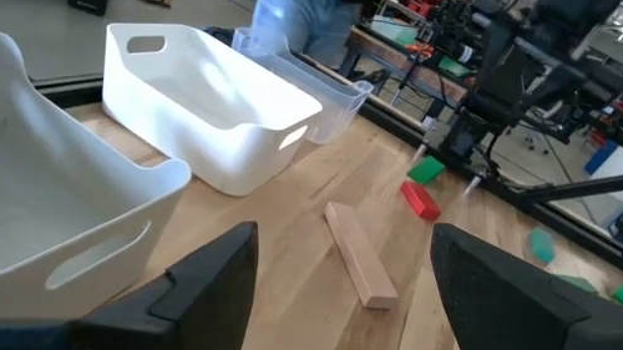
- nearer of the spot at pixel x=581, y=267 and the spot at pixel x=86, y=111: The spot at pixel x=86, y=111
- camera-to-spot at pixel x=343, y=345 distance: 28.8 centimeters
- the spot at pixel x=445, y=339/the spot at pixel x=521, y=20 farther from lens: The spot at pixel x=521, y=20
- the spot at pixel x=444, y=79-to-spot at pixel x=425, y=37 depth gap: 44.2 centimeters
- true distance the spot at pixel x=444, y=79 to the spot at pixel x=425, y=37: 54.9 centimeters
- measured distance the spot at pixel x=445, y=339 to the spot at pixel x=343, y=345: 10.5 centimeters
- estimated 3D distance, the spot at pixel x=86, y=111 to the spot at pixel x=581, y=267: 68.6 centimeters
